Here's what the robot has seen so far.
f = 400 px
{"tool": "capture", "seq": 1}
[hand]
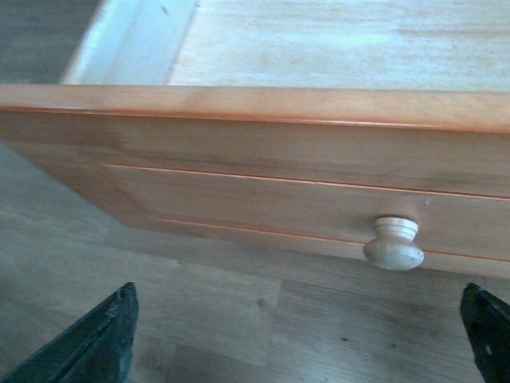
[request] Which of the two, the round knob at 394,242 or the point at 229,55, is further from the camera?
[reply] I think the point at 229,55.
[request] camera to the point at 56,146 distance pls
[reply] About 18 centimetres from the camera.
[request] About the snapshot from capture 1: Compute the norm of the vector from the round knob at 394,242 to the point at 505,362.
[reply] That's roughly 8 centimetres.
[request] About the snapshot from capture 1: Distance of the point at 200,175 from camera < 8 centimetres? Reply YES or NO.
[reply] NO.
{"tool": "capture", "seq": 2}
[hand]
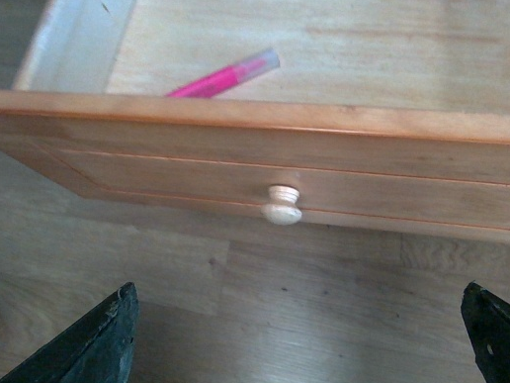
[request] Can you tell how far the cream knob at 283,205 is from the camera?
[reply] Around 23 centimetres.
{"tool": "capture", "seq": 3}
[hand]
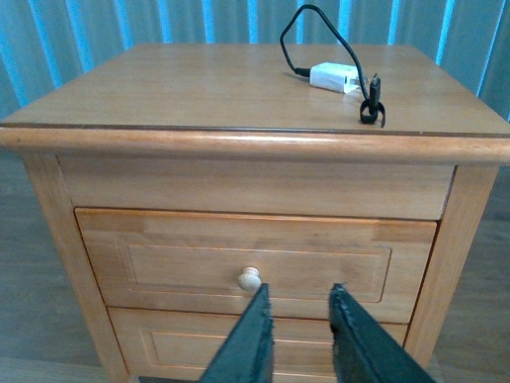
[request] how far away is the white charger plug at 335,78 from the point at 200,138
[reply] ~18 centimetres
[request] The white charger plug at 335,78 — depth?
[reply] Looks like 43 centimetres.
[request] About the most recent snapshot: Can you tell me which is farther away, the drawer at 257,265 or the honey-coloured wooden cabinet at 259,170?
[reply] The drawer sits farther back.
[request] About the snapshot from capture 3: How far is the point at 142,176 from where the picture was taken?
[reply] It's about 38 centimetres away.
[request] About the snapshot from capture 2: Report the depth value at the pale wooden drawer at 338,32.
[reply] The depth is 31 centimetres.
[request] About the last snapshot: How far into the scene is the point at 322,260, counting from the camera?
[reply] The depth is 41 centimetres.
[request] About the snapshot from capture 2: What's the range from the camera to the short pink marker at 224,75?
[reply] About 30 centimetres.
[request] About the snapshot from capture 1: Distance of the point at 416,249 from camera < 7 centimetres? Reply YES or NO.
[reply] NO.
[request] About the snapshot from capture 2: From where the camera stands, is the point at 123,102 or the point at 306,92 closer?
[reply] Should be the point at 123,102.
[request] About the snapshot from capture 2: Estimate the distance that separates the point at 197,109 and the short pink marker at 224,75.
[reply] It's about 14 centimetres.
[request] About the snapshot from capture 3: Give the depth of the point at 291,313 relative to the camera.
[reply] That's 46 centimetres.
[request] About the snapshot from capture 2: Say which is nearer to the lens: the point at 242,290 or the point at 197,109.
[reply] The point at 197,109, it seems.
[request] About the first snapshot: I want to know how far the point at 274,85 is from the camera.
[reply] I'd estimate 27 centimetres.
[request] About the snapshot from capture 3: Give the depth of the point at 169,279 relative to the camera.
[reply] About 45 centimetres from the camera.
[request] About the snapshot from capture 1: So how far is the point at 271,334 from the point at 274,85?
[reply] roughly 33 centimetres
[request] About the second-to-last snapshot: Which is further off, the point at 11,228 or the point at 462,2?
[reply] the point at 11,228
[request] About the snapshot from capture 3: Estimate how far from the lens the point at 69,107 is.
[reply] About 40 centimetres.
